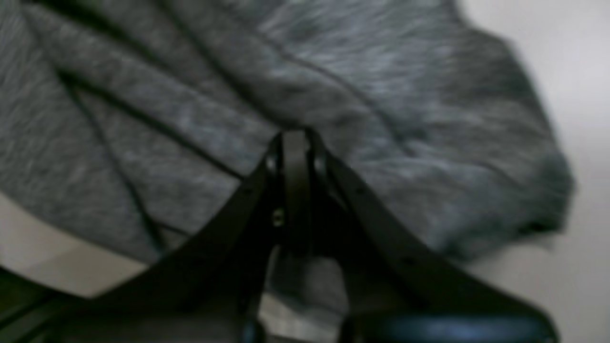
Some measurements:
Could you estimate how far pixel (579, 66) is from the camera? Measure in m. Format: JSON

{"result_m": 0.131}

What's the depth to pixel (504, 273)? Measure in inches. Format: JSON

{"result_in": 5.0}

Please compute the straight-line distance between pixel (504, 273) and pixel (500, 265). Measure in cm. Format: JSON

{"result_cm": 0.5}

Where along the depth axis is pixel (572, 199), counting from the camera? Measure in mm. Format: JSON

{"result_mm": 132}

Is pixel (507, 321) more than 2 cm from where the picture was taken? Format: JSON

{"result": true}

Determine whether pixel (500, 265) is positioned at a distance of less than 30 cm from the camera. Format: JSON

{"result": true}

